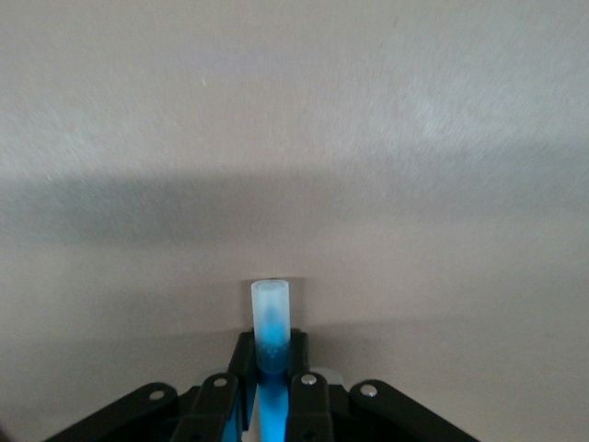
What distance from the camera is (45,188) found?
0.502 feet

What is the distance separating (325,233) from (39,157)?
0.127 meters

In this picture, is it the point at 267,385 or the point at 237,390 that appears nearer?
the point at 237,390

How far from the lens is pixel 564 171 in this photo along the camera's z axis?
0.490ft

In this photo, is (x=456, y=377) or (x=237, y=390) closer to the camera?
(x=237, y=390)

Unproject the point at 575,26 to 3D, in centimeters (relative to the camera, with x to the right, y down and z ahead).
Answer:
(11.1, -7.8, 14.1)

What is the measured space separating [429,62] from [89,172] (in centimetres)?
14.9

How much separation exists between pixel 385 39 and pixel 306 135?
0.162 ft

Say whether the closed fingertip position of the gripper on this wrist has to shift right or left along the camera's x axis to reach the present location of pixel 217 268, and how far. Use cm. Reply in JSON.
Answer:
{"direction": "left", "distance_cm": 2.4}

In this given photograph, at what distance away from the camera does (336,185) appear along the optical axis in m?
0.151

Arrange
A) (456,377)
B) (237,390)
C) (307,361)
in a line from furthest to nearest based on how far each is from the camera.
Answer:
(456,377) → (307,361) → (237,390)

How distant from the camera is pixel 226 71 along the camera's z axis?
14.5 cm

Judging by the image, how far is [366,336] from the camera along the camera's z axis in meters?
0.162

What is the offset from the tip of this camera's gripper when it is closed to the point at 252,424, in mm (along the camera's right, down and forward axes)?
(-10, 35, 3)

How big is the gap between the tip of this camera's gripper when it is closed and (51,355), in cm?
10.4

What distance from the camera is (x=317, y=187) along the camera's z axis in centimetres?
15.2

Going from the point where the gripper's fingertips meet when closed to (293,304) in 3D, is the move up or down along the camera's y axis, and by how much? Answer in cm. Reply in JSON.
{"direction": "up", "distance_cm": 2.3}

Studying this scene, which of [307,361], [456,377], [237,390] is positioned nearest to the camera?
[237,390]

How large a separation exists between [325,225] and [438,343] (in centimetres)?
7.6

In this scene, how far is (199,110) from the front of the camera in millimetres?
147

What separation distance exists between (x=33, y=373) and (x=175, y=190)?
0.369ft

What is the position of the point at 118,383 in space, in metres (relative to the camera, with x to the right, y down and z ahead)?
(-0.084, 0.076, 0.167)

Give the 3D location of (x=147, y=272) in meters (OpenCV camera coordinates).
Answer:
(-0.066, 0.022, 0.158)

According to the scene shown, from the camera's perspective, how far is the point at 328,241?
15.5cm

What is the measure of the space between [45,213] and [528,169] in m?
0.209

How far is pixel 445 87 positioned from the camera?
145 millimetres
